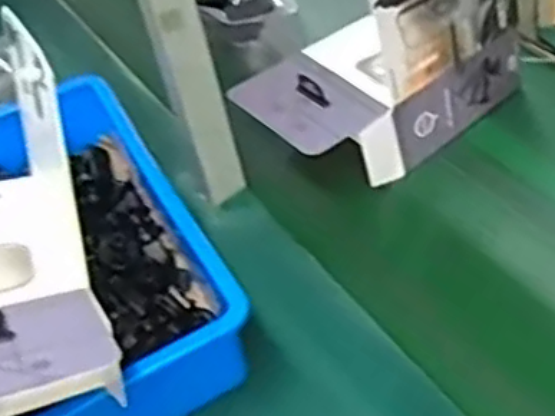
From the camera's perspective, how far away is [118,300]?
2.618 feet

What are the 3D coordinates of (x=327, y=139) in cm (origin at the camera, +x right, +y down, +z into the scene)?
(5.1, -6.7, 84.1)

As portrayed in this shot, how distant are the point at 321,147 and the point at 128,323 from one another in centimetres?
23.8

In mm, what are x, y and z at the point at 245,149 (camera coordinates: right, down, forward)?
(-29, -61, 894)

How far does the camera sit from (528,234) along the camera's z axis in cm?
84.7

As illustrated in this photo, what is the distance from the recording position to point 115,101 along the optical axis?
0.966 metres

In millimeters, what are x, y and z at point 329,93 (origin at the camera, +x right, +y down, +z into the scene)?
(55, -119, 887)

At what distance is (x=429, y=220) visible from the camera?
88.1cm

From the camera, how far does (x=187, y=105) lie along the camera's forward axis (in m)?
0.834

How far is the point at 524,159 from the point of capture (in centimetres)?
88.9

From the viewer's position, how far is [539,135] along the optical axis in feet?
2.958

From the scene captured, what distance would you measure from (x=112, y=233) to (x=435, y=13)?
1.225 ft

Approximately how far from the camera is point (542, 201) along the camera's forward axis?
2.809 feet

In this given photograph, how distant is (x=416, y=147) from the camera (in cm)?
90.7
